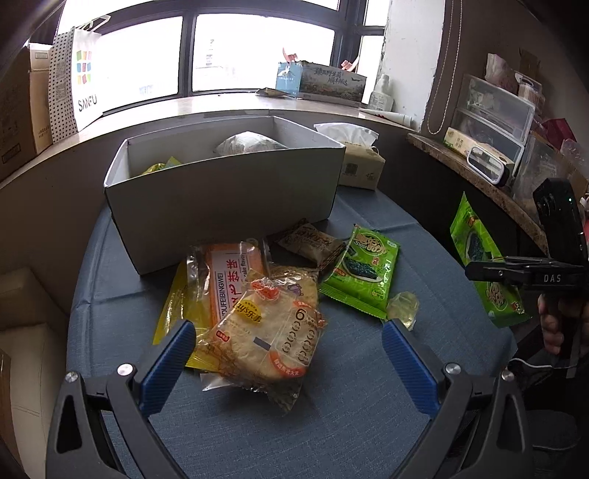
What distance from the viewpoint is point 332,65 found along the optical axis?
0.82 m

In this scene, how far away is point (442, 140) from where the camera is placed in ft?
2.02

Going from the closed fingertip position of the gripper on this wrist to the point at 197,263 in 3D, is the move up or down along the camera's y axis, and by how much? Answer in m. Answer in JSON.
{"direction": "up", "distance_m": 0.027}

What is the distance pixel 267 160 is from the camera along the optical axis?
0.746 ft

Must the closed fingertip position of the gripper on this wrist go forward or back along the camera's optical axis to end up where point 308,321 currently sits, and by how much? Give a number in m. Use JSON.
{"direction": "forward", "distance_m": 0.048}

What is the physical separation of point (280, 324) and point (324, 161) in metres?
0.21

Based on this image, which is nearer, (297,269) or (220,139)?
(297,269)

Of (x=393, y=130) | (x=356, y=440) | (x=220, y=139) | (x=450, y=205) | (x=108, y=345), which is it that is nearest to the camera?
(x=356, y=440)

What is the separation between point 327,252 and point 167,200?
0.19 meters

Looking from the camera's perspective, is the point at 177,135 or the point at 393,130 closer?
the point at 177,135

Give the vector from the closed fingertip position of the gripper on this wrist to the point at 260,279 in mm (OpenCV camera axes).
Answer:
(-26, -14, 65)

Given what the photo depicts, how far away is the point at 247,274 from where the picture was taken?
0.641ft

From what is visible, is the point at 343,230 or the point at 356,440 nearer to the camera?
the point at 356,440

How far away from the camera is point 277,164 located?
9.35 inches

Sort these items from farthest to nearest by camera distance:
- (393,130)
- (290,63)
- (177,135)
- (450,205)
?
(450,205), (290,63), (393,130), (177,135)

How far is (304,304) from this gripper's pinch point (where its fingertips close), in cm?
5.9

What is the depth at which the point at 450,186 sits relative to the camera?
0.90 metres

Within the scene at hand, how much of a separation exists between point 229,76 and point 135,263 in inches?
37.36

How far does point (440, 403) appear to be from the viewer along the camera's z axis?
0.05 meters

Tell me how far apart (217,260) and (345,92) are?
88.6 cm

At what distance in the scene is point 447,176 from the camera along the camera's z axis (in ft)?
2.74

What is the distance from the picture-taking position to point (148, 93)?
2.062ft

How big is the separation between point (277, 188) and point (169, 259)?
0.15 metres

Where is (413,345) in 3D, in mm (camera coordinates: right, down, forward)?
(53, 39, 82)

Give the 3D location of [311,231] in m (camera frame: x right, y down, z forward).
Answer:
(0.027, -0.030, 0.292)

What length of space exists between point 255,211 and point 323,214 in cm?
11.9

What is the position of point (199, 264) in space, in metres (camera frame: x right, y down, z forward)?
(-0.088, 0.009, 0.205)
